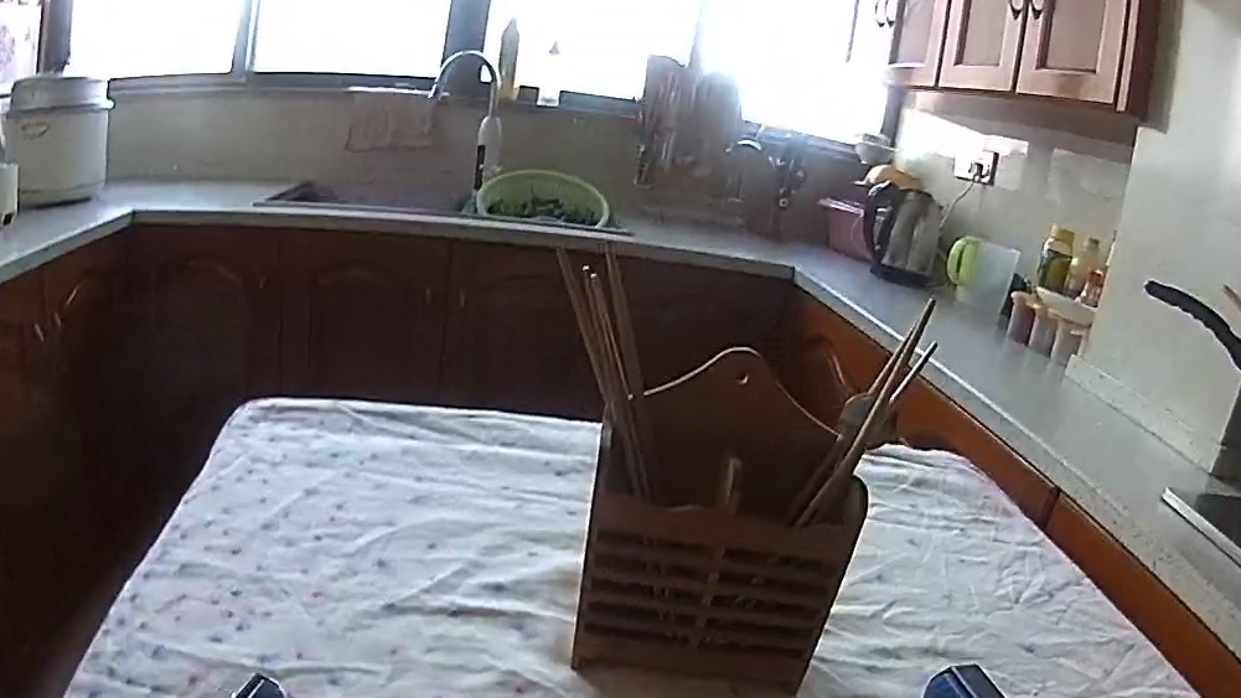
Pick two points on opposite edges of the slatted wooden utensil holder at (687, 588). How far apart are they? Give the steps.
Physical size ≈ 19.2 cm
Edge pixels: (707, 676), (748, 350)
Apparent size = √((748 - 707)² + (676 - 350)²) = 329 px
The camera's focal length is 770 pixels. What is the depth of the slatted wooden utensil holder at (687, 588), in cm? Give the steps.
Depth = focal length × physical size / apparent size = 770 × 19.2 / 329 = 44.9 cm
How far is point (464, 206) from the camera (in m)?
1.75
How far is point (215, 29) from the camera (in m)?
1.82
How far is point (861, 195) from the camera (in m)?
1.92
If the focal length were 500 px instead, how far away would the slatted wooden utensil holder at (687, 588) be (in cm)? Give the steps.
Depth = focal length × physical size / apparent size = 500 × 19.2 / 329 = 29.2 cm
